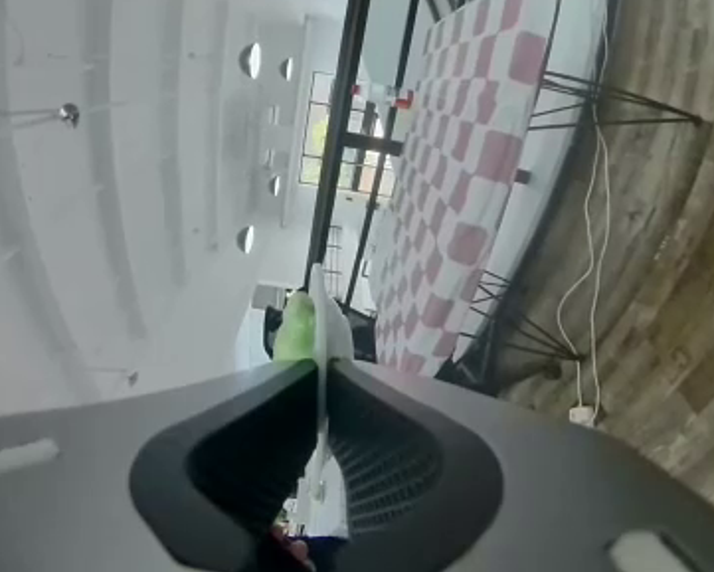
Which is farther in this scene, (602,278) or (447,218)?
(602,278)

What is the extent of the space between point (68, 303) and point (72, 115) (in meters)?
2.255

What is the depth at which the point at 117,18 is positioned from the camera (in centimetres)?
199.5

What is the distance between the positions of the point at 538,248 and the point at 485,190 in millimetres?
1021

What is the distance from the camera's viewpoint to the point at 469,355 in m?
1.587

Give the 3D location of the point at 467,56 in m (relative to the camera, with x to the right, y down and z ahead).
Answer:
(0.268, -0.509, 0.541)

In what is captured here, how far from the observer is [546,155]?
3.833 feet

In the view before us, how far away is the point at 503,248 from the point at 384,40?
1.919m

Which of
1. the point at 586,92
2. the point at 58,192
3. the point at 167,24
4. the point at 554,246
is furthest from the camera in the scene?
the point at 167,24

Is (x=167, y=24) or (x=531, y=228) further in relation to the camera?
(x=167, y=24)

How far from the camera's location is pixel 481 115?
0.498 meters

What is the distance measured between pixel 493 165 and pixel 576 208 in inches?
36.42

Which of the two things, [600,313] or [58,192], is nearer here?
[600,313]

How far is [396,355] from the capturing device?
88.7 centimetres

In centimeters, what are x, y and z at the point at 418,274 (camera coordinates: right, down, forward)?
(16.2, -2.9, 79.5)

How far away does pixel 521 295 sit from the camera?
1451mm

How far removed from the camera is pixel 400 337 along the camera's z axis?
2.856ft

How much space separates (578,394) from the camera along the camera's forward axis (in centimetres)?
104.9

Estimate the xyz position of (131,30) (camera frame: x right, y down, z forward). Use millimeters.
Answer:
(-2844, -3063, 2268)

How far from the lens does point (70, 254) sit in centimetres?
259.8

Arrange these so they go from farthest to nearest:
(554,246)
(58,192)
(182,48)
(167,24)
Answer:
(182,48) → (167,24) → (58,192) → (554,246)

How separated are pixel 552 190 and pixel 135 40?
4.712m

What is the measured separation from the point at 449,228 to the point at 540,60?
0.371 metres
